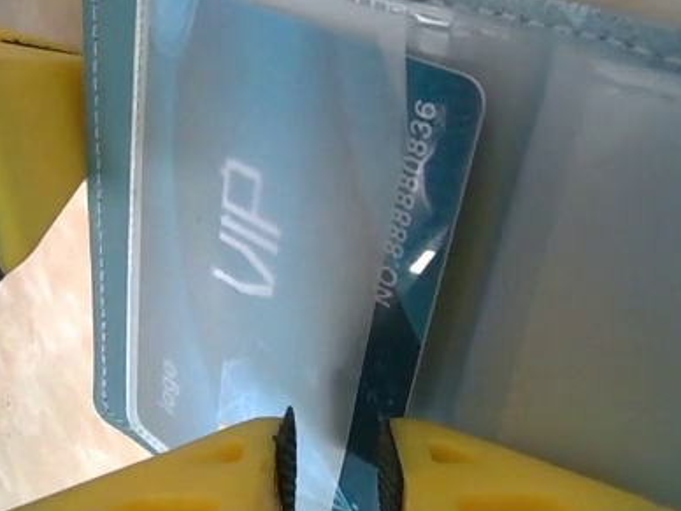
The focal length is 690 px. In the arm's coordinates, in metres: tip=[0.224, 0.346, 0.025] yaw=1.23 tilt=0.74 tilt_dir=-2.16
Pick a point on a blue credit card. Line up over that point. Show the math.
Blue credit card: pixel (437, 202)
Going straight down, the gripper lands at: (358, 436)
Gap right in the picture: about 0.010 m
Gap up in the picture: about 0.037 m
Picture right, in the arm's axes = (cos(yaw), sin(yaw)) = (cos(1.23), sin(1.23)) = (0.334, 0.942)
Picture up, in the arm's axes = (-sin(yaw), cos(yaw)) = (-0.942, 0.334)
Move = gap right * picture right + gap up * picture up = 0.010 * (0.334, 0.942) + 0.037 * (-0.942, 0.334) = (-0.032, 0.022) m
New position = tip + move = (0.224, 0.346) + (-0.032, 0.022) = (0.192, 0.368) m
Length of the move = sqrt((-0.032)^2 + 0.022^2) = 0.039 m
Lined up already (within 0.02 m)? 0.039 >= 0.02, so no
